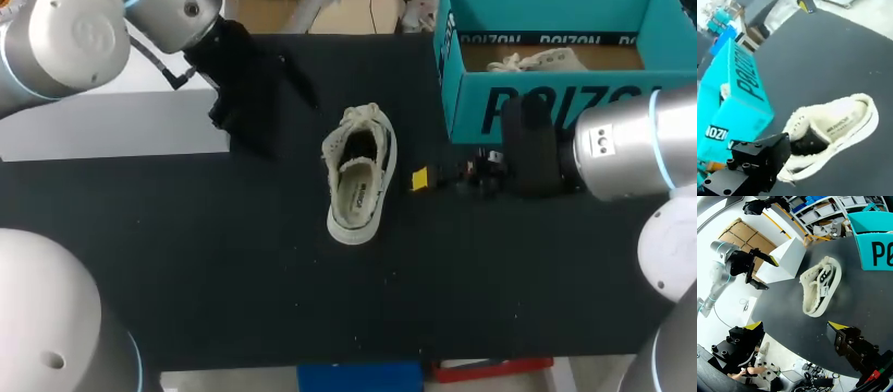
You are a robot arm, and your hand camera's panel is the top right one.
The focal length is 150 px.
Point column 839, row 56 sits 372 mm from the camera.
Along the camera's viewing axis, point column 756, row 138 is 447 mm out.
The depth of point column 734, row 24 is 1392 mm.
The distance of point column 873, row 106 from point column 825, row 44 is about 268 mm.
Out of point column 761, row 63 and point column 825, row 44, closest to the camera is point column 825, row 44.
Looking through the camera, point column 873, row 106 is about 226 mm away.
